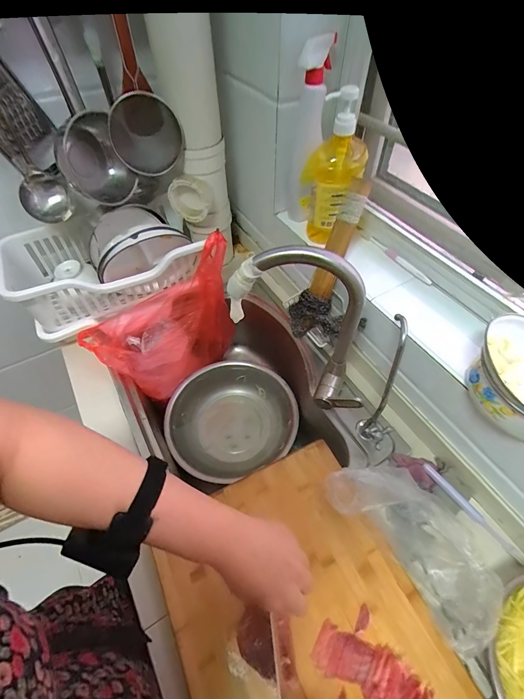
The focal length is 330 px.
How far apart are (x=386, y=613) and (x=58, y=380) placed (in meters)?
1.071

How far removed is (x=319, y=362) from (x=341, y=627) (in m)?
0.483

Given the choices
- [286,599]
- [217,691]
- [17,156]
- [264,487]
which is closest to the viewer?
[286,599]

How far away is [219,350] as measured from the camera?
93.8 centimetres

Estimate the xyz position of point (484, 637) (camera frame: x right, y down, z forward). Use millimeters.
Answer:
(267, 345, 392)

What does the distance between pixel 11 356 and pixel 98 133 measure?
28.95 inches

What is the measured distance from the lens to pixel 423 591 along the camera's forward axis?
477 millimetres

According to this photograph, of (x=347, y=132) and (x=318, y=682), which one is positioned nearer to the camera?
(x=318, y=682)

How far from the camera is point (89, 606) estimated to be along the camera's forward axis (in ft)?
1.379

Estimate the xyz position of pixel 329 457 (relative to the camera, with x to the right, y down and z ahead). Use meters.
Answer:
(0.119, 0.189, 0.573)

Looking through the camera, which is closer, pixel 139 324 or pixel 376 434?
pixel 376 434

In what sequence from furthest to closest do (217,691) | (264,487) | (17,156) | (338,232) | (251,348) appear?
(251,348) > (17,156) > (338,232) > (264,487) > (217,691)

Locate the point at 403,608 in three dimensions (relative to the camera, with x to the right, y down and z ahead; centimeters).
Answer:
(19.6, 35.9, 45.3)

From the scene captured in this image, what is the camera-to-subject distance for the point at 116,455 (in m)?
0.298

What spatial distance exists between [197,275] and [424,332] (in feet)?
1.628

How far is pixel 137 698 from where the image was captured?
0.318 meters

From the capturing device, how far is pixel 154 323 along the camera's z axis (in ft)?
2.543

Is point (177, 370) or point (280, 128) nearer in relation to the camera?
point (280, 128)

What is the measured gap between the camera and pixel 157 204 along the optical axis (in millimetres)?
838

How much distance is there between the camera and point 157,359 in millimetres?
745

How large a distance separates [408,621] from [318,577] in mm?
128

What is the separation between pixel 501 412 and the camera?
42.1 centimetres

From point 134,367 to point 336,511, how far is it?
1.617ft
